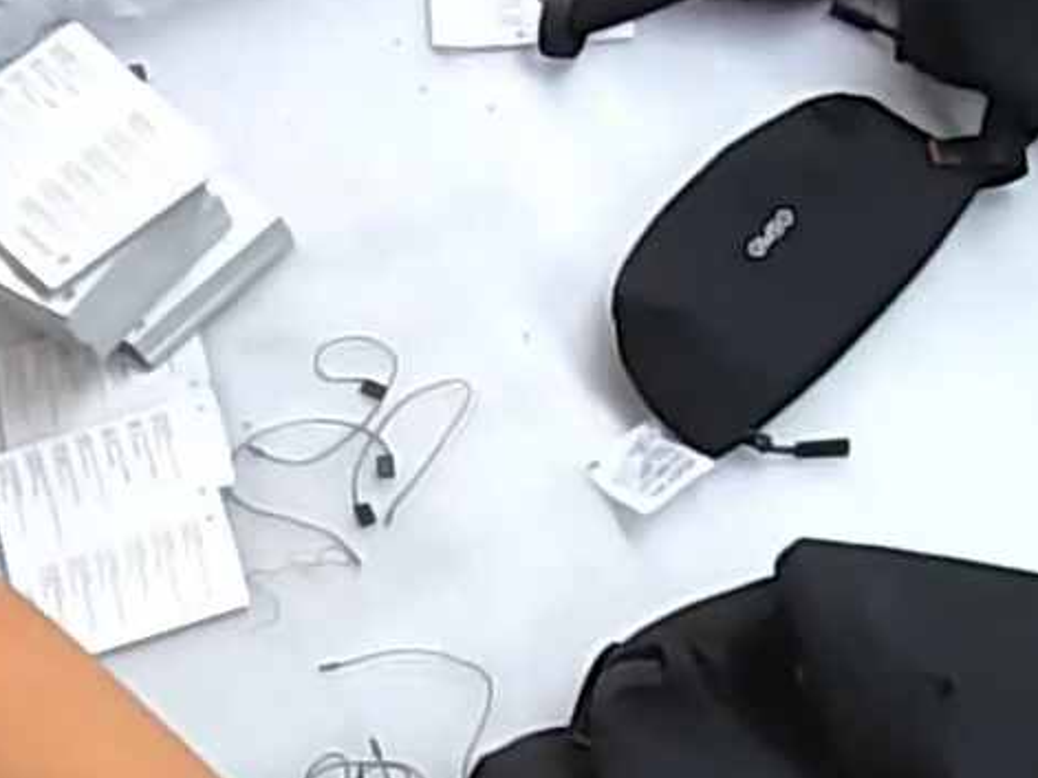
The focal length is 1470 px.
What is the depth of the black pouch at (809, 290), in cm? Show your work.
Edges: (997, 118), (676, 439)
Real size ~ 20.2 cm
Apparent size = sqrt((997 - 676)**2 + (439 - 118)**2) = 454 px
Depth = focal length * real size / apparent size = 1470 * 20.2 / 454 = 65.4 cm
